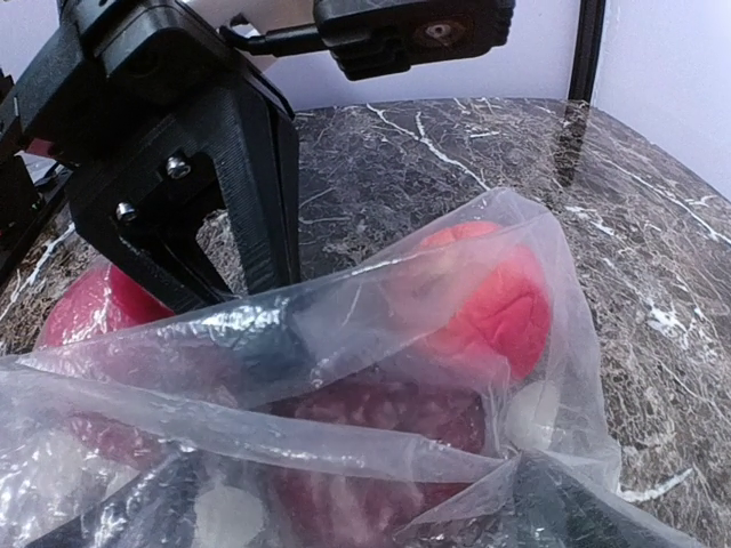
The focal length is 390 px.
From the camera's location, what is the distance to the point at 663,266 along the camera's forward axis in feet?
0.708

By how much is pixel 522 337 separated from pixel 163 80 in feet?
0.434

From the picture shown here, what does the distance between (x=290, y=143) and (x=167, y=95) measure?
4.6cm

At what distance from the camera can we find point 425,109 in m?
0.441

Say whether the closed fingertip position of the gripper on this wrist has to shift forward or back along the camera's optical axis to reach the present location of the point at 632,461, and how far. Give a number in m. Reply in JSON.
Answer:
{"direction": "forward", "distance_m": 0.033}

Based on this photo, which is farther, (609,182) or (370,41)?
(609,182)

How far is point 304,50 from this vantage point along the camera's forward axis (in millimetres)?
103

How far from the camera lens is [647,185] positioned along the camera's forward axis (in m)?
0.298

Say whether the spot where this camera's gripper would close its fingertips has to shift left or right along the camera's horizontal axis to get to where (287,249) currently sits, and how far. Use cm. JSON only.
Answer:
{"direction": "left", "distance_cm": 1.8}

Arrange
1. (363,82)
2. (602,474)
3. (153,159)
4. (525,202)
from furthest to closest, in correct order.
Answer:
1. (363,82)
2. (525,202)
3. (602,474)
4. (153,159)

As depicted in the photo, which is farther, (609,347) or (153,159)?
(609,347)

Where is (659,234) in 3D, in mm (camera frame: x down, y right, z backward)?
(-32, 239, -242)

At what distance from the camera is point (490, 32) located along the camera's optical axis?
92 mm

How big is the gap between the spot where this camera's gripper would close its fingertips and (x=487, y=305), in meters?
0.067

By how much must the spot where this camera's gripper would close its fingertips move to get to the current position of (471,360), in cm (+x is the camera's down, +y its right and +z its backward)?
(-2.5, 3.7, -2.7)

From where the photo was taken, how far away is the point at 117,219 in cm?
9.6

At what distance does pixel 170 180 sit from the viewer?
94mm

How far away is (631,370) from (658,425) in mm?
33

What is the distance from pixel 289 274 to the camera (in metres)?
0.103

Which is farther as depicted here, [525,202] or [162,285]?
[525,202]

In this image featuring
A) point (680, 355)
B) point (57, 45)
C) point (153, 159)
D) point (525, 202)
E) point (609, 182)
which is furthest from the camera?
point (609, 182)

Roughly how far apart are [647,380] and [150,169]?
227 millimetres

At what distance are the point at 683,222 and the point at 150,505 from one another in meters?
0.391

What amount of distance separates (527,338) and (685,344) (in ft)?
0.450

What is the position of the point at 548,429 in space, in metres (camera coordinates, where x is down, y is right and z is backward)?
(0.063, 0.079, -0.138)

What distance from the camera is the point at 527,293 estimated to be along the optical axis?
126 millimetres

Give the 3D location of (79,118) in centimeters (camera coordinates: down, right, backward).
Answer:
(-3.9, -6.8, -7.5)
